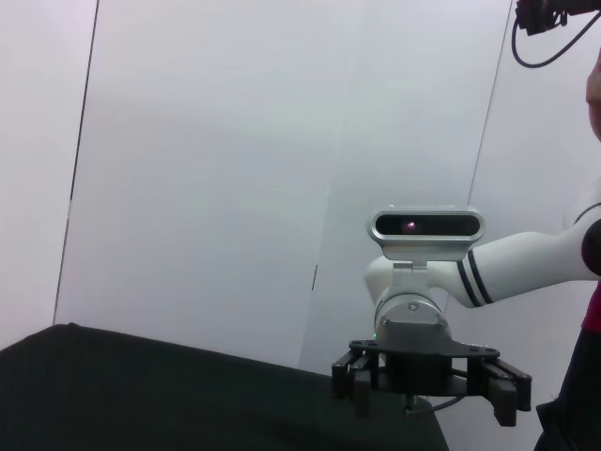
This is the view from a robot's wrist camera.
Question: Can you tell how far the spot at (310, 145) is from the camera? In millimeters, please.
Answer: The spot at (310, 145) sits about 914 millimeters away.

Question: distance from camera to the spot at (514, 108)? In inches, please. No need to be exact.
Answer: Approximately 37 inches.

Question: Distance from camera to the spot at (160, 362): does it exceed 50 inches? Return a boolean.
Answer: False

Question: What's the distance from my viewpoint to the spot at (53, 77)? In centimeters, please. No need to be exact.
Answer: It's about 80 centimeters away.

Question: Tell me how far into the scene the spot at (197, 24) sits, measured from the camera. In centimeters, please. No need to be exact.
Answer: Maybe 88 centimeters.

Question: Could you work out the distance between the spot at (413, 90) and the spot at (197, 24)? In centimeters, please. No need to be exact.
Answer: roughly 35 centimeters

